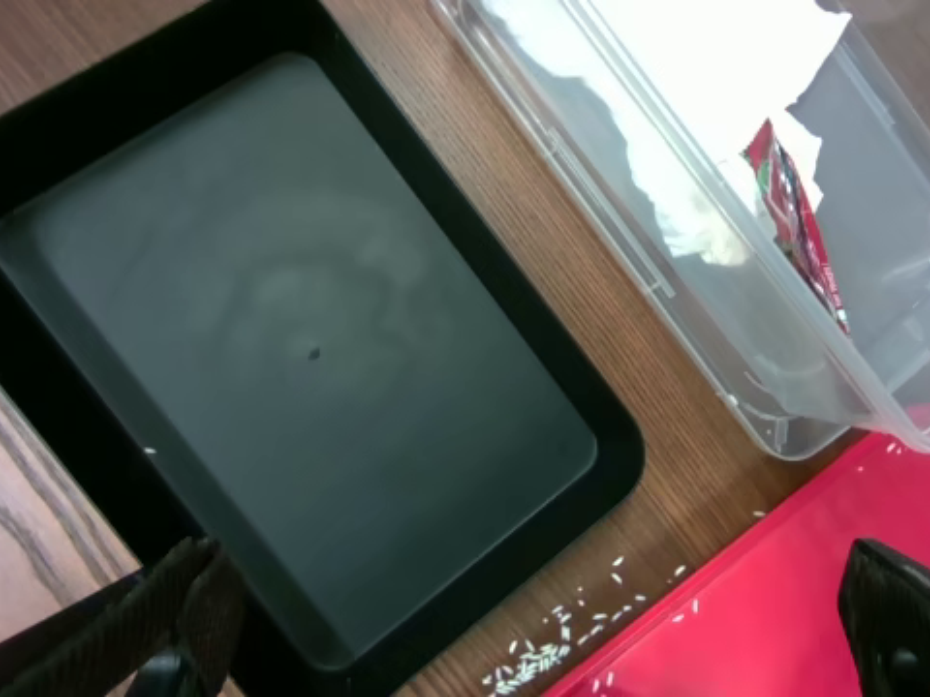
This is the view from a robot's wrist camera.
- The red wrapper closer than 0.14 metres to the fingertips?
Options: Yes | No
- No
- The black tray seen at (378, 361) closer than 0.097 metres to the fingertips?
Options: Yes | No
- No
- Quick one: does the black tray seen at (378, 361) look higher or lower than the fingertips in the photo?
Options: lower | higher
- higher
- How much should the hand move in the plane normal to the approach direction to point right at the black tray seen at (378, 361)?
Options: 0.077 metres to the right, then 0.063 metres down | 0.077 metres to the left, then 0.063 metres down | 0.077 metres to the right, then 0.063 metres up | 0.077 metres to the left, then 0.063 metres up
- 0.077 metres to the left, then 0.063 metres down
